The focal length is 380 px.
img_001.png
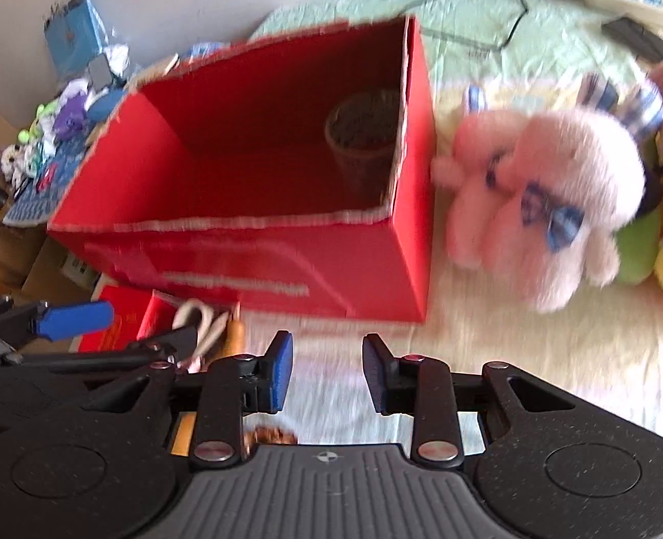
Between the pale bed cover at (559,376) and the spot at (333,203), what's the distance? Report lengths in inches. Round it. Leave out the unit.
9
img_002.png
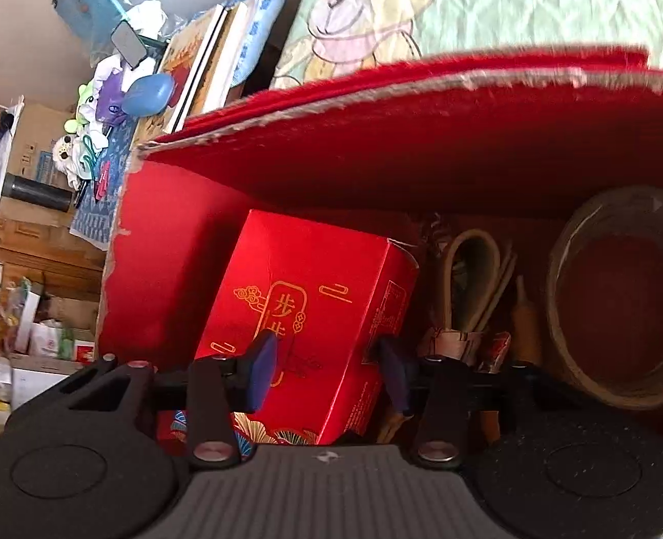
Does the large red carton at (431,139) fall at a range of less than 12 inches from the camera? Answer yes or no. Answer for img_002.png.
yes
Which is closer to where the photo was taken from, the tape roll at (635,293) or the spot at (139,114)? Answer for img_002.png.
tape roll at (635,293)
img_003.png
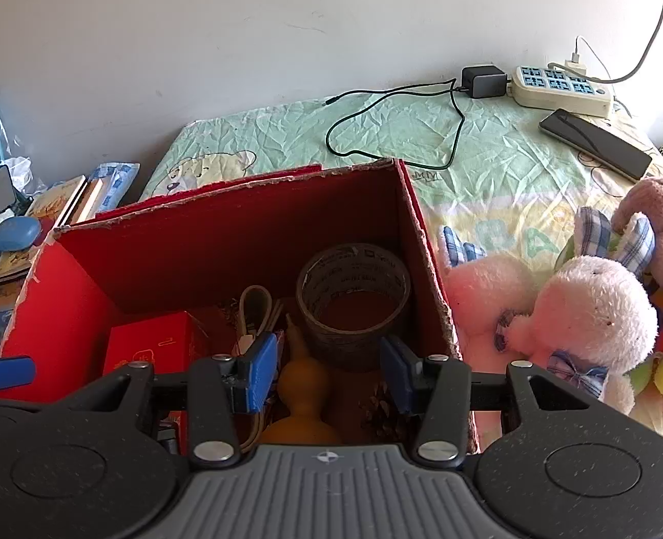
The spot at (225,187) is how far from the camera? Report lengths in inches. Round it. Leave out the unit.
10
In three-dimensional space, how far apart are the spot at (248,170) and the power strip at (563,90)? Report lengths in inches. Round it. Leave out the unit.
19
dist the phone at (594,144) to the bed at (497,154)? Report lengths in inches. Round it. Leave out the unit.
6
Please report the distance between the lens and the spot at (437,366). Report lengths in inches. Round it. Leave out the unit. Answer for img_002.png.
4
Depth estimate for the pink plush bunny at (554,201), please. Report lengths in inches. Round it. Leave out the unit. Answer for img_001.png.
7
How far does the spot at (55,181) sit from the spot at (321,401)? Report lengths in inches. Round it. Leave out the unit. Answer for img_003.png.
34
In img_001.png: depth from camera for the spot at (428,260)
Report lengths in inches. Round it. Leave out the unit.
10
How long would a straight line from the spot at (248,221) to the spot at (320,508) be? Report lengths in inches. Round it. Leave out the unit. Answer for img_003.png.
10
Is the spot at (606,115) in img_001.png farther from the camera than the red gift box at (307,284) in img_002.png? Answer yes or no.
yes
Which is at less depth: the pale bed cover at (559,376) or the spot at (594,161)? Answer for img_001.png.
spot at (594,161)
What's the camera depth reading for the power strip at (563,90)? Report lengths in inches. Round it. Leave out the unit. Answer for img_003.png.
18
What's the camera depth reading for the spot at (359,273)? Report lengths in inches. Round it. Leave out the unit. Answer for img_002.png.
5
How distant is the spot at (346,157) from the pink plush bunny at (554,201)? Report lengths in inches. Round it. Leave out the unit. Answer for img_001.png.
6
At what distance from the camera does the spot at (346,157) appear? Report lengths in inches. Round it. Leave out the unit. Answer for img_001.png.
11
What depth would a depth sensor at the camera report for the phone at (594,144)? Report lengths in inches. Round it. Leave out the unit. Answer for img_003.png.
16
